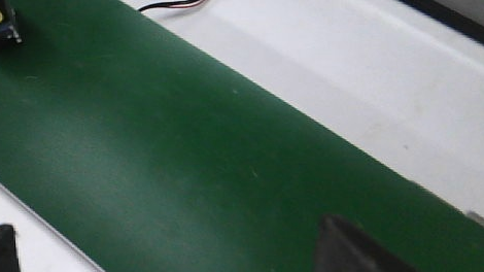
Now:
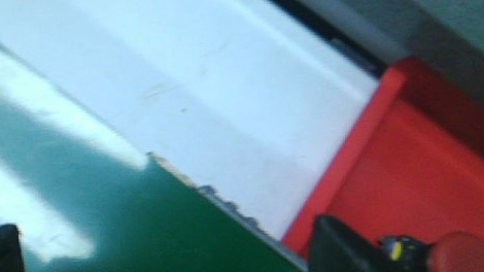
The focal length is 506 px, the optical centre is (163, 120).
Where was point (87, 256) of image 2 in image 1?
out of view
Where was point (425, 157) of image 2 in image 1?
out of view
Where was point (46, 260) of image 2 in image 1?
out of view
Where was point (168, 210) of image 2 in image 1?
[437, 231]
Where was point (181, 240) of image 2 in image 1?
[456, 259]
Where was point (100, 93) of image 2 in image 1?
hidden
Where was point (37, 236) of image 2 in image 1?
hidden
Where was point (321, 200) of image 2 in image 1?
out of view
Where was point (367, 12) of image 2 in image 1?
out of view
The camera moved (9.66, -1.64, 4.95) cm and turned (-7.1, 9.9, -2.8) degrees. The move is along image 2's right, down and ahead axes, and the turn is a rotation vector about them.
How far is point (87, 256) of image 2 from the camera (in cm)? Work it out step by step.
Same point in image 1: out of view, so can't triangulate
Depth ≈ 25.3 cm
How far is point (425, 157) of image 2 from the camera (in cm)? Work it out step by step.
Same point in image 1: out of view, so can't triangulate
Depth ≈ 36.5 cm
